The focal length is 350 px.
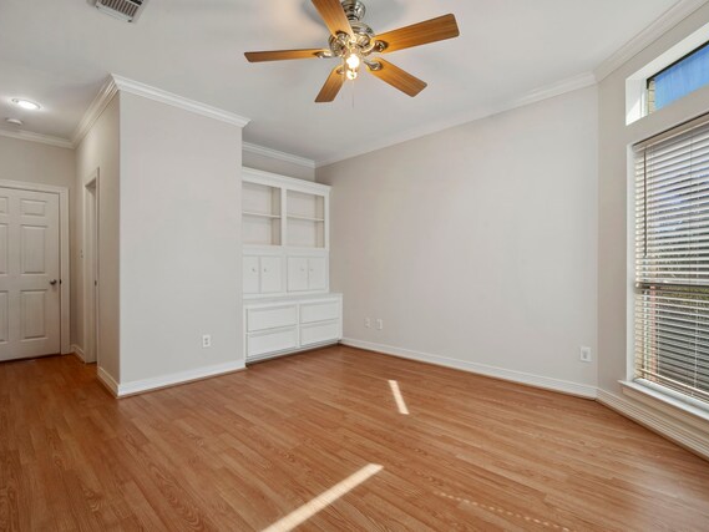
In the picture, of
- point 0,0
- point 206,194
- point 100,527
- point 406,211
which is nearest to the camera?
point 100,527

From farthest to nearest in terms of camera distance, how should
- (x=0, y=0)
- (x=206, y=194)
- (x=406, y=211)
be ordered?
(x=406, y=211) > (x=206, y=194) > (x=0, y=0)

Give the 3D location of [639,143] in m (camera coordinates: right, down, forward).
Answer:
(2.05, -0.87, 2.45)

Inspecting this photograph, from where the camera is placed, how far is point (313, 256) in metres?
4.98

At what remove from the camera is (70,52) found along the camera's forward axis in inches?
103

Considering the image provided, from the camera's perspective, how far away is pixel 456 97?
10.9 ft

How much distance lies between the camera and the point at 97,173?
3593 mm

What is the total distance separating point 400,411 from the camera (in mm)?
2694

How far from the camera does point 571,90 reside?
2.95m

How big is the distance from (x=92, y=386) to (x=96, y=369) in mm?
699

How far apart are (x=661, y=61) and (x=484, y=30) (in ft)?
3.98

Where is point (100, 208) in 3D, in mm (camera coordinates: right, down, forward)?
(-2466, -558, 3483)

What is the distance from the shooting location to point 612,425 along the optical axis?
238 cm

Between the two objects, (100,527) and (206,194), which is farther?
(206,194)

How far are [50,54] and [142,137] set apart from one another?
756 millimetres

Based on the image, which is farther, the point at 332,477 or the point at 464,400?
the point at 464,400

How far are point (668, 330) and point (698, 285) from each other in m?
0.37

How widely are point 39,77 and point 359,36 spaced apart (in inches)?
110

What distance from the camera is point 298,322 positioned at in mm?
4467

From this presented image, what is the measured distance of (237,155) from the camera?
3798 millimetres

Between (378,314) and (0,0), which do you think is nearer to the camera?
(0,0)

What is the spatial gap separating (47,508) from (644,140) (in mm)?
4066

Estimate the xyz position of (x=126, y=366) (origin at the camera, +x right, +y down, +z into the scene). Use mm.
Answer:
(-1943, 862, 3054)
